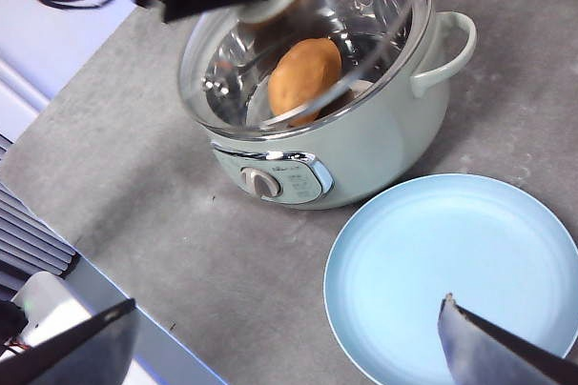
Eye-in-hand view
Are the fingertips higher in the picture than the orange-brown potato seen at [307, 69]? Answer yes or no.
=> no
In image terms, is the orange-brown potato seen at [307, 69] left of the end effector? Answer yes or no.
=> no
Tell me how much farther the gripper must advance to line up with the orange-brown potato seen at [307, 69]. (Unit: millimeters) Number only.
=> 329
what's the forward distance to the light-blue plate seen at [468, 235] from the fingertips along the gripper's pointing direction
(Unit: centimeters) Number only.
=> 23.7
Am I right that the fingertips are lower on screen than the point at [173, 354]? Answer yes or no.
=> no
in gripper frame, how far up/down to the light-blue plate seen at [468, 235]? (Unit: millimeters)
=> 73 down
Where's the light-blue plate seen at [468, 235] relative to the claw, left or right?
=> right
